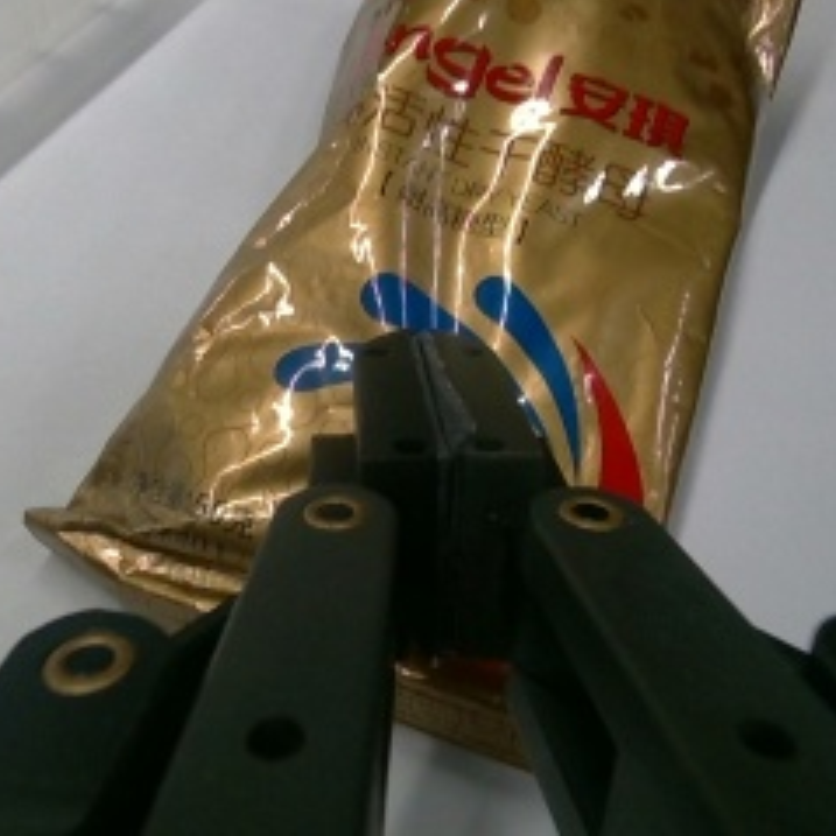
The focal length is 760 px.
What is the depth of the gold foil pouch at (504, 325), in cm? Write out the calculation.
Actual size ~ 7.3 cm
Edge pixels: (291, 186), (683, 443)
Size in the image = sqrt((683 - 291)**2 + (443 - 186)**2) = 469 px
Distance from the camera = focal length * actual size / size in the image = 760 * 7.3 / 469 = 11.8 cm
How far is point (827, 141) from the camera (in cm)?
17.5
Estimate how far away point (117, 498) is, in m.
0.104
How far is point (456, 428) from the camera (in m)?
0.086
